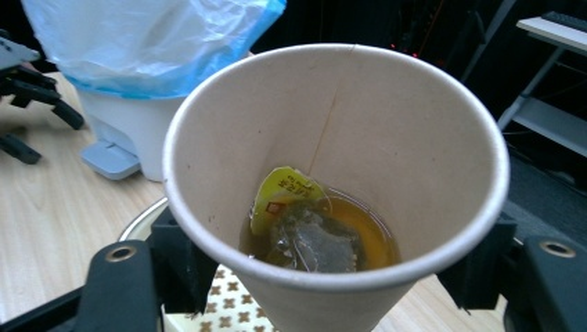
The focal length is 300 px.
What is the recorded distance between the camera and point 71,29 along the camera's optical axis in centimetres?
25.5

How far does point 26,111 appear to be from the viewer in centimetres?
44.7

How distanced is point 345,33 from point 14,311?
5.820 ft

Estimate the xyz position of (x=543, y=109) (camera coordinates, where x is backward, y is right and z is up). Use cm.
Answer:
(-154.1, 129.3, 28.8)

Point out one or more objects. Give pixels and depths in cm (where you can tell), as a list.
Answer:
- cup [332,130]: 11.5 cm
- soaked tea bag [312,240]
- blue liner bag [152,42]: 25.2 cm

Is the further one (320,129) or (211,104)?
(320,129)

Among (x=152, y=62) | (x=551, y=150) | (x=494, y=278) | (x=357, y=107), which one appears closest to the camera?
(x=494, y=278)

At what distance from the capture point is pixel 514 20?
1.564m

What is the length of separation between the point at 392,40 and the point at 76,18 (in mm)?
1856

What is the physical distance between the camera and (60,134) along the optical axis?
0.421m

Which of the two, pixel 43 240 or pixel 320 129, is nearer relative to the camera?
pixel 320 129

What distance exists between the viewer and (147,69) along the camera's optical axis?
0.265 metres

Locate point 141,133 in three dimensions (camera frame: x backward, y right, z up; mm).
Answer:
(-326, -164, 35)

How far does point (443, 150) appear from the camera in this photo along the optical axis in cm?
7.9

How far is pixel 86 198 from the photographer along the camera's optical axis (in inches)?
13.70

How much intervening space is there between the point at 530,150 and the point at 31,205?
2.243m

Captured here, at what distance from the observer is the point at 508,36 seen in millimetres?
1609

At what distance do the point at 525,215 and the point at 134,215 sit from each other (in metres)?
1.706
